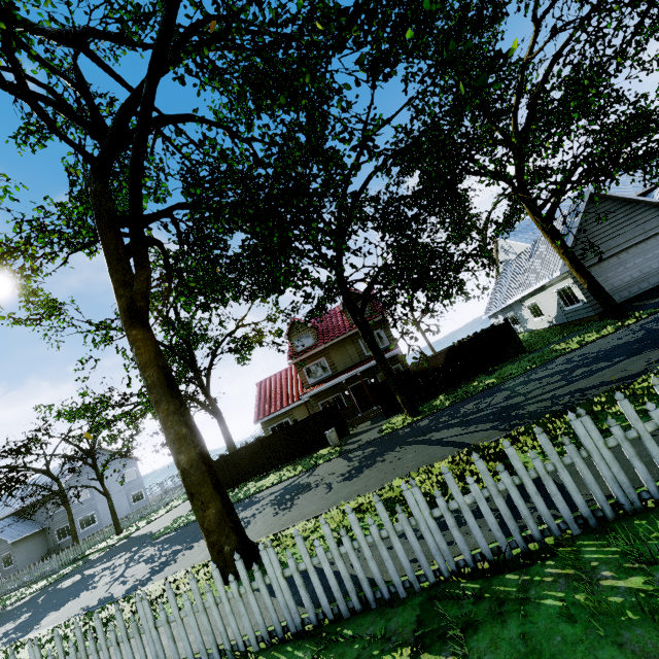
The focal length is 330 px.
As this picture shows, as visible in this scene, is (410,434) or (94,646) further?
(410,434)

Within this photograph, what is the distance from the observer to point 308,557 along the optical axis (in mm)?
4051

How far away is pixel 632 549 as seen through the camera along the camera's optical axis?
2.91 metres

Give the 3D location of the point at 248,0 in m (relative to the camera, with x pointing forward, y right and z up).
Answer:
(8.52, -2.09, 8.51)

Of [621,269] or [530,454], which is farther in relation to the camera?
[621,269]

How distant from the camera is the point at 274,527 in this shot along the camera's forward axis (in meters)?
9.30

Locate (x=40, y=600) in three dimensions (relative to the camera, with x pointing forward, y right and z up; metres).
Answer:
(15.22, -13.34, -12.53)

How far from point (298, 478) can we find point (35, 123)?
17616mm

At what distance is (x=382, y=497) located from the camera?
24.1 ft

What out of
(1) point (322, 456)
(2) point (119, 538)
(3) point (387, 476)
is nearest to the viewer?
(3) point (387, 476)

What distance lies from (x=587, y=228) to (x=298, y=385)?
22.1 metres

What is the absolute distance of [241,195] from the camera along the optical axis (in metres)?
9.87

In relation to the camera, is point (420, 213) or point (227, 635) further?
point (420, 213)

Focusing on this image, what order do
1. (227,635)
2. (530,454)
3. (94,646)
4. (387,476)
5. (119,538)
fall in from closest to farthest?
(530,454) → (227,635) → (94,646) → (387,476) → (119,538)

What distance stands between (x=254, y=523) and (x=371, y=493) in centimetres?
488

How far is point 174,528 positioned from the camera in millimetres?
17422

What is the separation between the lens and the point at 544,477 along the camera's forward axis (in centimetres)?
358

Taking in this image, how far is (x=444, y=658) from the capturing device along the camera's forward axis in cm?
273

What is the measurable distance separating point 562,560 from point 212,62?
1241 cm

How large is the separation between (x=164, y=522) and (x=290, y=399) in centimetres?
1175

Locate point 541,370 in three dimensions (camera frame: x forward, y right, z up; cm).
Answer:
(1302, 836, -161)

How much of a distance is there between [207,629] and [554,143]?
50.1ft

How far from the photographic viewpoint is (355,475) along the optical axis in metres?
10.6
